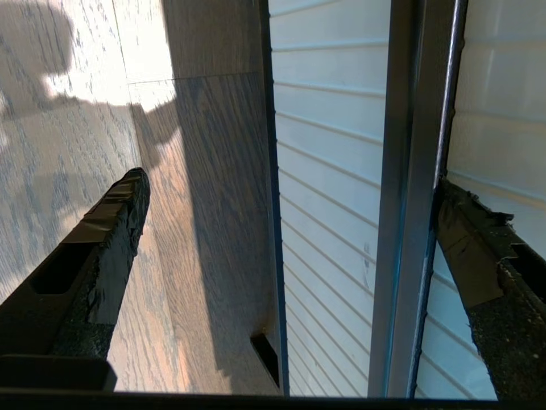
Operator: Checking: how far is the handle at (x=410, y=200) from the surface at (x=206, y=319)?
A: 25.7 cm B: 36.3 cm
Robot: B
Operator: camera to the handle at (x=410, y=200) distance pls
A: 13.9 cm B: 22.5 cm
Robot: A
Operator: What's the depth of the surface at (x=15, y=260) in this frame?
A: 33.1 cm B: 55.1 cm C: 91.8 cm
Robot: A
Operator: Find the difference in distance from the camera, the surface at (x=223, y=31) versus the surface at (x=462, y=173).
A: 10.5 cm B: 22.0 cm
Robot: B
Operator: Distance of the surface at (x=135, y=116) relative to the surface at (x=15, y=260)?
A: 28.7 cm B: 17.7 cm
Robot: B
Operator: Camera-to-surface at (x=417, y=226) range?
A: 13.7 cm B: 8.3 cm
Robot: A
